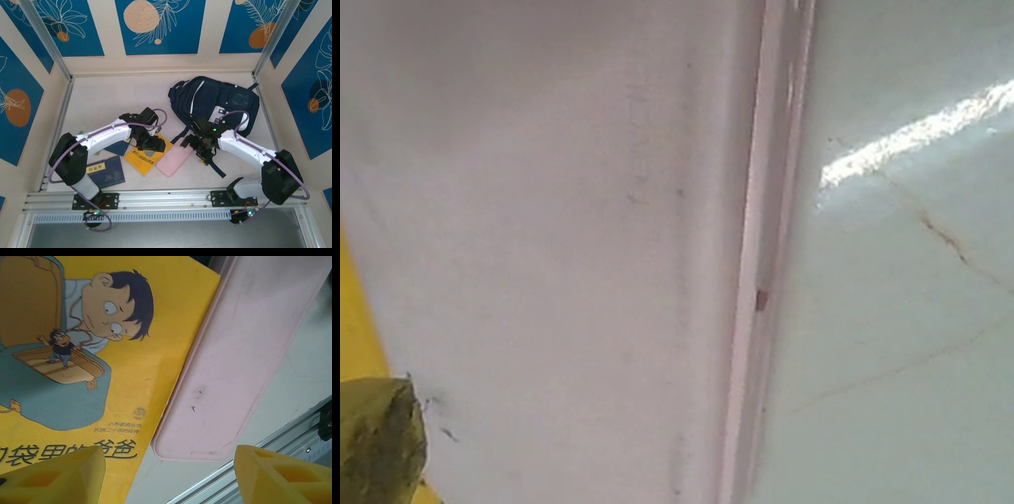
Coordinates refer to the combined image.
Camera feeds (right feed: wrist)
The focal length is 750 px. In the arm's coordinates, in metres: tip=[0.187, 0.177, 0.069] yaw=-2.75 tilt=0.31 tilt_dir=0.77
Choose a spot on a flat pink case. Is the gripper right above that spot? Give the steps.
Flat pink case: at (539, 172)
Spot straight below the gripper: (881, 174)
Gap right in the picture ≈ -0.054 m
Gap up in the picture ≈ 0.007 m
Picture right, in the arm's axes = (cos(yaw), sin(yaw)) = (cos(-2.75), sin(-2.75)) = (-0.924, -0.382)
Picture up, in the arm's axes = (-sin(yaw), cos(yaw)) = (0.382, -0.924)
Move = gap right * picture right + gap up * picture up = -0.054 * (-0.924, -0.382) + 0.007 * (0.382, -0.924) = (0.053, 0.014) m
Goal = tip + move = (0.187, 0.177) + (0.053, 0.014) = (0.240, 0.191) m
Distance to move = sqrt(0.053^2 + 0.014^2) = 0.055 m
Lined up (within 0.02 m)? 0.055 >= 0.02, so no
